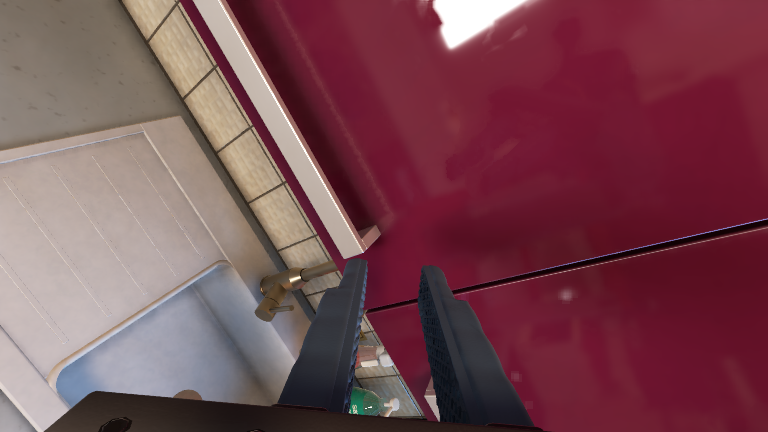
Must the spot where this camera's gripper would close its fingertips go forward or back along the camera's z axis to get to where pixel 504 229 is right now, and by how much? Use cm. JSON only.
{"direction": "forward", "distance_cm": 6.0}

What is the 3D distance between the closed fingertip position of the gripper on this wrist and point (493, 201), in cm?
10.3

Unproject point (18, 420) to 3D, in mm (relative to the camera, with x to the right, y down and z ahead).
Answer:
(-483, 270, 478)

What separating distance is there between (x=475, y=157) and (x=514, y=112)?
1.51 inches

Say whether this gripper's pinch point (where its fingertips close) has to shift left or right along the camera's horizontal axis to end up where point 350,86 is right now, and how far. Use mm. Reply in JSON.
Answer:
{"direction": "left", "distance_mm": 30}

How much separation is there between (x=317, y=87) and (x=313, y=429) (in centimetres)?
25.8

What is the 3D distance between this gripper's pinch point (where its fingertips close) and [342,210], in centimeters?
9.3

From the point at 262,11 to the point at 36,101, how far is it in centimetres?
59.0

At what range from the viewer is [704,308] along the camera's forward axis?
231 millimetres

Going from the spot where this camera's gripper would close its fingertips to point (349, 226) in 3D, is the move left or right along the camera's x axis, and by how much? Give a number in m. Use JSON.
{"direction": "left", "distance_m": 0.032}

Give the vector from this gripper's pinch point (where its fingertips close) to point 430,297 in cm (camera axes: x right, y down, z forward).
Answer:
(1.6, 0.0, -4.1)

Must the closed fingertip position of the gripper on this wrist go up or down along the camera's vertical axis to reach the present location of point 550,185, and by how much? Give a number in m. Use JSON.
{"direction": "up", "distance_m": 0.058}

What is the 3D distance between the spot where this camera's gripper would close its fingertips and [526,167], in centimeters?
11.9

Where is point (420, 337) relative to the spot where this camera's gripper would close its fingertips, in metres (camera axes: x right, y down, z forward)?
(0.030, 0.078, 0.138)

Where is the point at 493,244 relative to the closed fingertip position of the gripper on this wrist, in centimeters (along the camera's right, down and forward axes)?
(7.8, -1.6, 6.8)

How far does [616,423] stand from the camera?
0.293 m

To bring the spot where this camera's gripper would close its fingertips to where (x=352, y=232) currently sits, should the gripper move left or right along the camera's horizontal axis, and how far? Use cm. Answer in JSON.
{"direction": "left", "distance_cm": 3.0}

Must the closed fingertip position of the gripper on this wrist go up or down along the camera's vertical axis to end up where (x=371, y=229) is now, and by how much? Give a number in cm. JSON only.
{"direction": "up", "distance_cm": 2.6}

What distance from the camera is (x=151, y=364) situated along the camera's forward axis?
29.84 inches

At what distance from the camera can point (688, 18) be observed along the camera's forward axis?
0.592 feet
